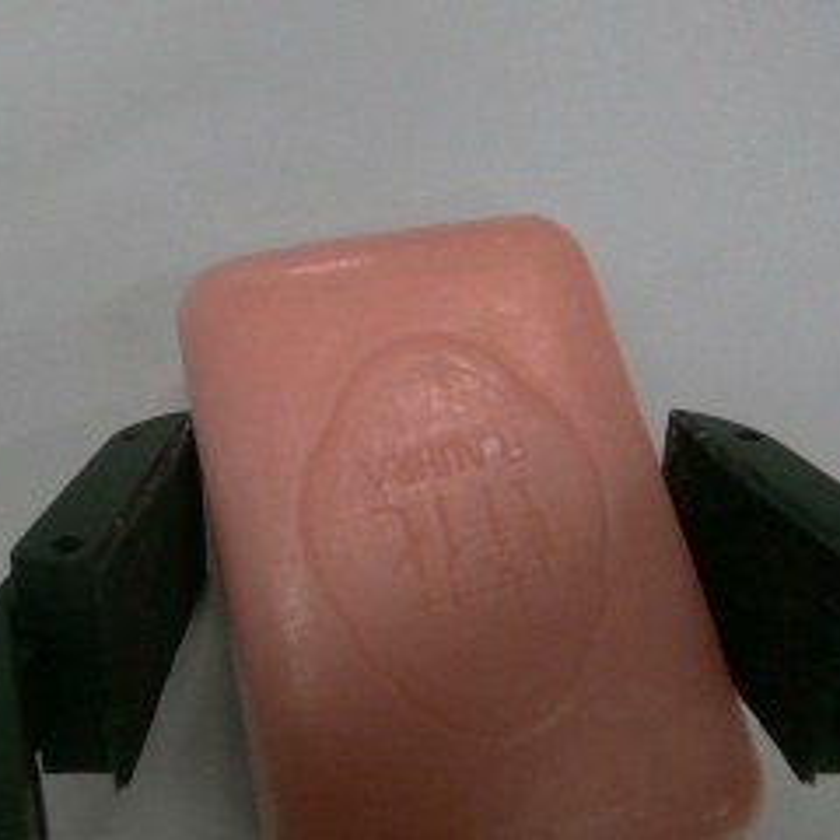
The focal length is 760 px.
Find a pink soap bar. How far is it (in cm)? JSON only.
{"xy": [491, 698], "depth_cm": 7.8}
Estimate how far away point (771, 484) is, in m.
0.075
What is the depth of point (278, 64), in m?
0.135
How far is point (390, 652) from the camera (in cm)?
7.8
